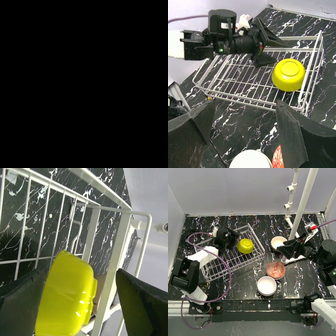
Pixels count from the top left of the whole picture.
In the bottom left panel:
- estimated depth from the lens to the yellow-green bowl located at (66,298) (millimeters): 145
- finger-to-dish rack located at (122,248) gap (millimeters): 108
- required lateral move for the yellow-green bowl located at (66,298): left
